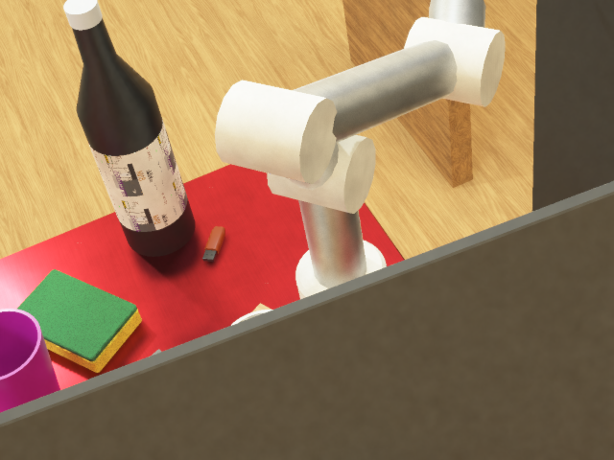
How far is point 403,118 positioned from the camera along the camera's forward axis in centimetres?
259.0

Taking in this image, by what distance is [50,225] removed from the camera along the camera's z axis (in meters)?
2.562

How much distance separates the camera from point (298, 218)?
117.2 centimetres

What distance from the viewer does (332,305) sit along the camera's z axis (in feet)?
1.717

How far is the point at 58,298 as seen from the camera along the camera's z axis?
3.639 feet

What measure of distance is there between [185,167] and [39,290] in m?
1.526

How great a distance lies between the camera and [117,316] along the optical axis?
1083 millimetres

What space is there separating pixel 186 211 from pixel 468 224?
4.341 ft

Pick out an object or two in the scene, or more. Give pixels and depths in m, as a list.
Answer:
- bottle (129, 140): 1.040 m
- sponge (81, 319): 1.087 m

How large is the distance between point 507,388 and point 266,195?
1.980 ft

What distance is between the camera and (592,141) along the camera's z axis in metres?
1.302

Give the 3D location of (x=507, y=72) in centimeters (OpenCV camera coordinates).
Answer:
(49.1, -38.7, 269.7)

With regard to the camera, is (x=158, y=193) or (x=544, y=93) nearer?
(x=158, y=193)

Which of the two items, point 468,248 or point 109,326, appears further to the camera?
point 109,326

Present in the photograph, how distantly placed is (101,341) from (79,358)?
1.11 inches

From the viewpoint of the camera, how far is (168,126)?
273.8 centimetres

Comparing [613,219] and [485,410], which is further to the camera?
[485,410]

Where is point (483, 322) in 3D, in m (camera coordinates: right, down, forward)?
(0.093, 0.049, 0.578)
